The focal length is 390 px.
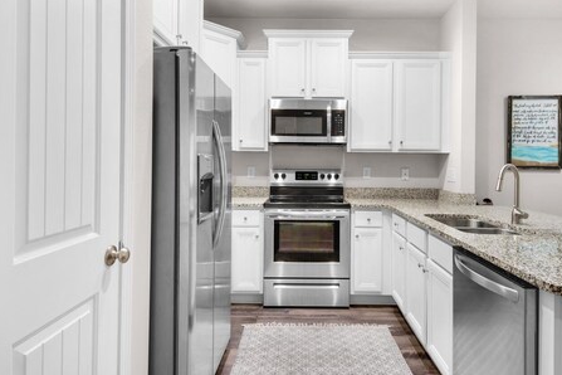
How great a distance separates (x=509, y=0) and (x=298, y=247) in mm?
2936

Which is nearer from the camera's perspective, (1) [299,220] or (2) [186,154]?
(2) [186,154]

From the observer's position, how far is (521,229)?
6.78 feet

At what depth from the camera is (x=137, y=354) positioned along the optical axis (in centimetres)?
160

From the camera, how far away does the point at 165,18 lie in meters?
2.01

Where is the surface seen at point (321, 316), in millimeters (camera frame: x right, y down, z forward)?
(340, 1043, 3225)

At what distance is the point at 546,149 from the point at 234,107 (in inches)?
124

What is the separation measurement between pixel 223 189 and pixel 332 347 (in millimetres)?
1315

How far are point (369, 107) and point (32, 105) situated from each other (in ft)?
10.0

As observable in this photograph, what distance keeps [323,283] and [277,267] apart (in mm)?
426

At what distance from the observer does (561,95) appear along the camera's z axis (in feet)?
12.0

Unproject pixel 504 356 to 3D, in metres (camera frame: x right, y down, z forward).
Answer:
(0.79, 0.59, 1.33)

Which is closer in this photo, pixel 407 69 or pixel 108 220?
pixel 108 220

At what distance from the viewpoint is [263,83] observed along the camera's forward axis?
3.65 meters

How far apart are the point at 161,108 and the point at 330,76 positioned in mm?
2225

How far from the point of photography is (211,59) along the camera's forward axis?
3479 mm

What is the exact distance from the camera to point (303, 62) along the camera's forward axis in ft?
11.7

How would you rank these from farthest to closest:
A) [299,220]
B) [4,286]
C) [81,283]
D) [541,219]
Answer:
[299,220]
[541,219]
[81,283]
[4,286]

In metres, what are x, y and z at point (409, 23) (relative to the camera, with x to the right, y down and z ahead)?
(1.34, -1.71, 3.82)

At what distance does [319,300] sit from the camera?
3.38m

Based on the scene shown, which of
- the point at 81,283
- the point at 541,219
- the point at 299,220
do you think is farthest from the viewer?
the point at 299,220

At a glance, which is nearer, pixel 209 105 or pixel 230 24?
pixel 209 105

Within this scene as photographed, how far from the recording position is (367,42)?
3.86 metres
